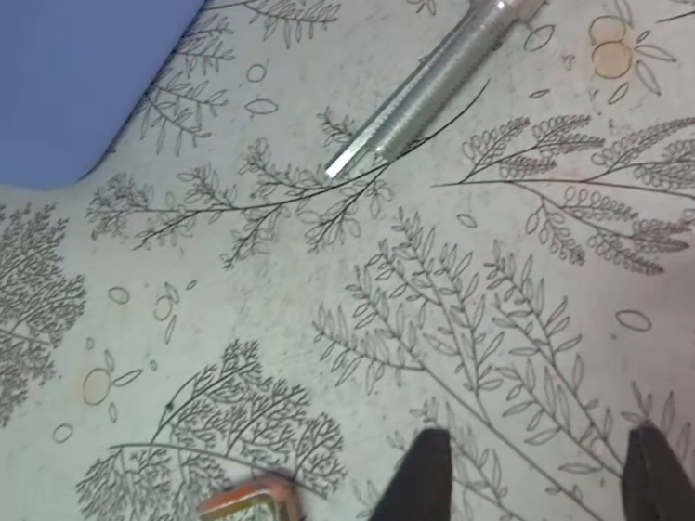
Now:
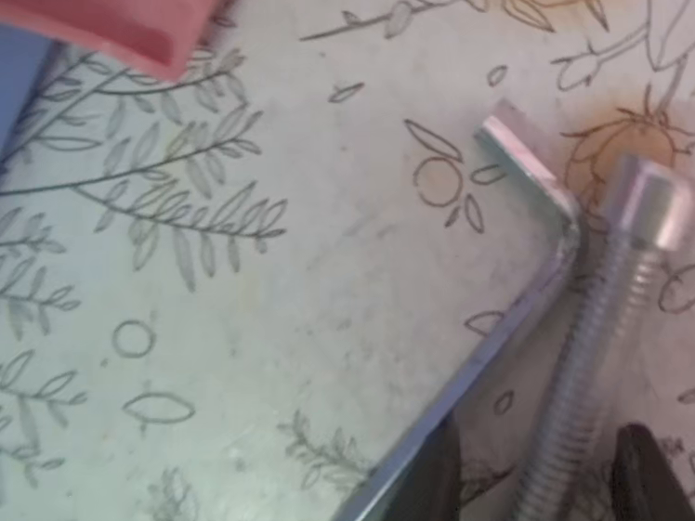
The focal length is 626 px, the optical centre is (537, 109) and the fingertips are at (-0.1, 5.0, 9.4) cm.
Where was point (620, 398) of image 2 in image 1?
[495, 95]
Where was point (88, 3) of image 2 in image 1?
out of view
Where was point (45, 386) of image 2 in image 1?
[210, 97]
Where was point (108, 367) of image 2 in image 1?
[241, 87]
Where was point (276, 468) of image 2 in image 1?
[312, 135]
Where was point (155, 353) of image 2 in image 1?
[265, 80]
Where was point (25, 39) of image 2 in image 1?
out of view
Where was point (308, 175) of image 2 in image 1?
out of view
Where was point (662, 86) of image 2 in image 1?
out of view
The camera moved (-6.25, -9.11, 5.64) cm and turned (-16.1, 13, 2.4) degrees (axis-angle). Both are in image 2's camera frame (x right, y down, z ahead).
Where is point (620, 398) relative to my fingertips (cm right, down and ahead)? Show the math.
Match in image 1: (495, 95)
Lens distortion: small
Corrected for the turn = (495, 95) rotated by (16.1, -13, -2.4) degrees = (336, -87)
Disparity in y = -87 - 398 = -485 px
Pixels from centre = -87 - 109 = -196 px
Depth = (focal length · move down - pixels from centre · move ahead) / disparity = (626 · (-9.11) - (-196) · 5.64) / (-485) = (-5702.86 - (-1105.44)) / (-485) = -4597.42 / (-485) = 9.5 cm
Right of the camera ≈ 1.3 cm
Down from the camera ≈ 4.1 cm
Offset = (right, down, depth) - fingertips = (1.3, 4.1, 9.5) - (-0.1, 5.0, 9.4) = (1.4, -0.9, 0.1) cm
Is that point where the fingertips would close? yes
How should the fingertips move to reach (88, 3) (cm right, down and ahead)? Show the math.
Match in image 1: out of view, so can't triangulate
Depth by eye ≈ 8.6 cm
Right of the camera = (x - centre x) · depth / focal length = (88 - 537) · 8.6 / 626 = -6.2 cm
Down from the camera = (y - centre y) · depth / focal length = (3 - 109) · 8.6 / 626 = -1.5 cm
Offset = (right, down, depth) - fingertips = (-6.2, -1.5, 8.6) - (-0.1, 5.0, 9.4) = (-6.1, -6.5, -0.8) cm
Is that point where the fingertips would close? no
